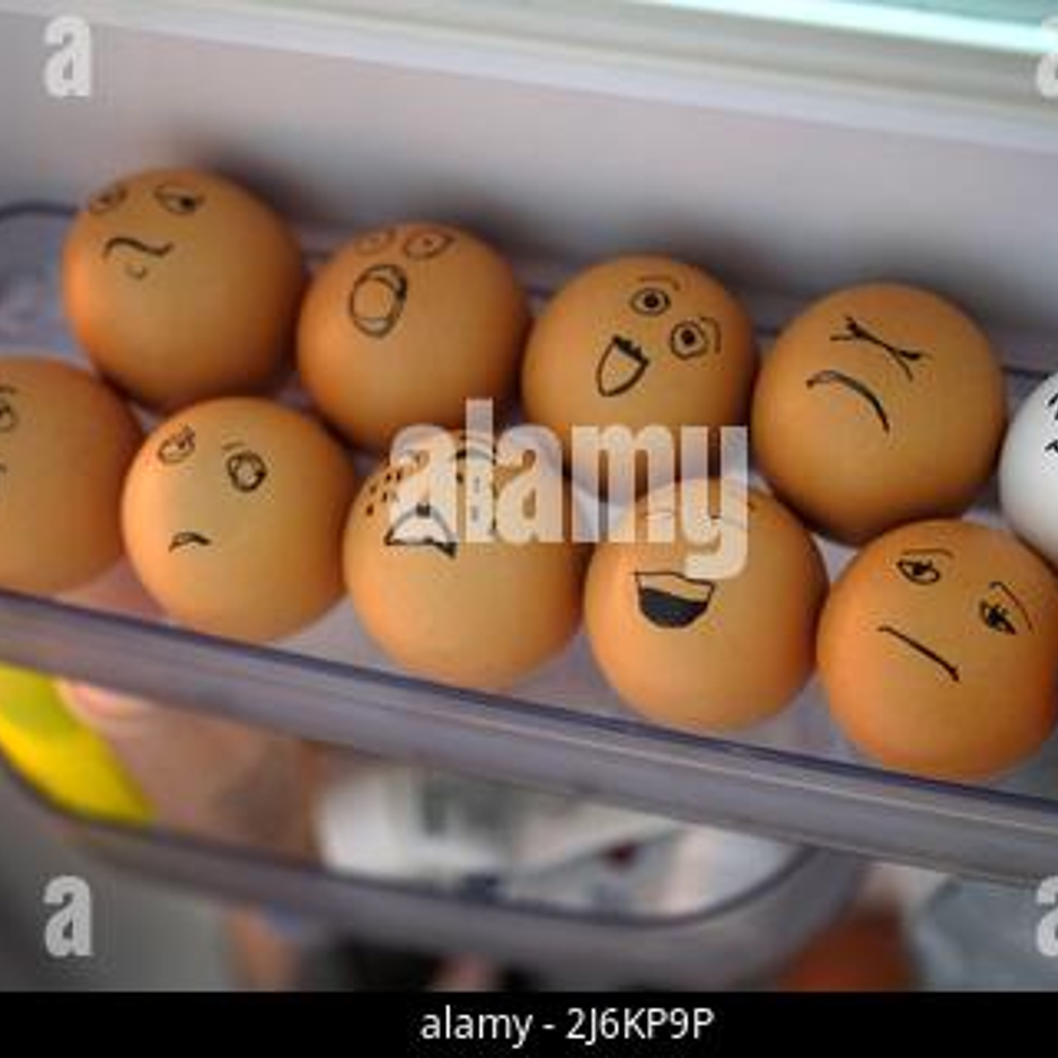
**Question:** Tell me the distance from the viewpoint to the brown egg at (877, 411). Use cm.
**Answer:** 44.7

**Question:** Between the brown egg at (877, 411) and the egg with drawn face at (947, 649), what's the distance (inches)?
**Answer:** 1.8

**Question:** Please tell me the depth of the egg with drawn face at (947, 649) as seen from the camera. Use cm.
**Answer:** 42.8

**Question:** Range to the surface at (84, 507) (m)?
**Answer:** 0.471

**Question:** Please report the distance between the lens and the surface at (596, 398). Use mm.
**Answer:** 460

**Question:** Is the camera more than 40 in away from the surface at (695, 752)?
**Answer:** no

